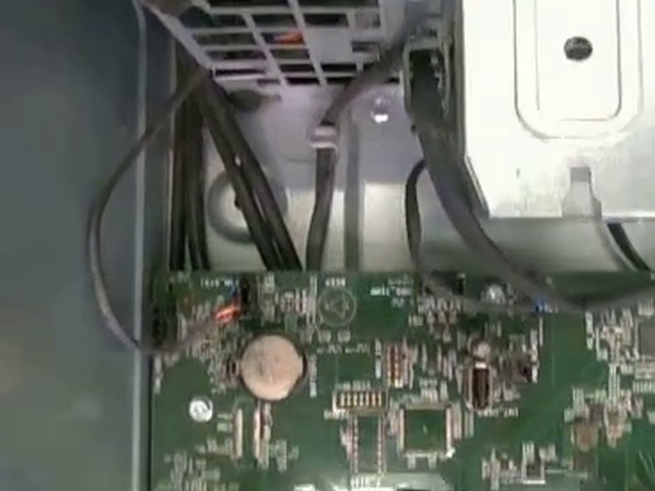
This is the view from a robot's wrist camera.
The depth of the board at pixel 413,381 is 225 millimetres.
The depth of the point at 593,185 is 143 millimetres.
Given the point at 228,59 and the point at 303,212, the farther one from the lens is the point at 303,212.
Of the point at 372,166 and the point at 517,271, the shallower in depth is the point at 517,271.
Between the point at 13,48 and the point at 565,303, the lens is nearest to the point at 13,48.
